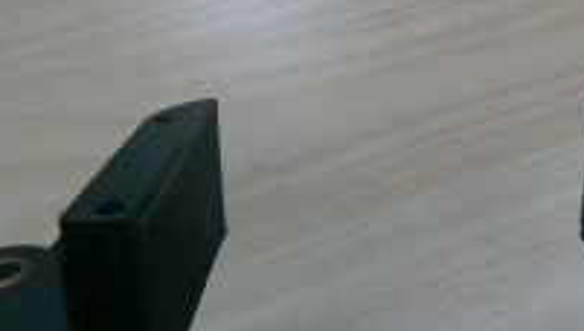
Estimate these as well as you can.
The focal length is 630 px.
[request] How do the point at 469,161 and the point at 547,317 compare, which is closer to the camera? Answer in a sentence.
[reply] That would be the point at 547,317.
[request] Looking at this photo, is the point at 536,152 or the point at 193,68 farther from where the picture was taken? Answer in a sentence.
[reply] I think the point at 193,68.
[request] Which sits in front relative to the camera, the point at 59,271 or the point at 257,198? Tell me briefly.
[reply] Going with the point at 59,271.
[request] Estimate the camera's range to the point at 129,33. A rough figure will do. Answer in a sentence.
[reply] It's 19 cm away.
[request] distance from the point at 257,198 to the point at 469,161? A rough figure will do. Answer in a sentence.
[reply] It's about 5 cm.
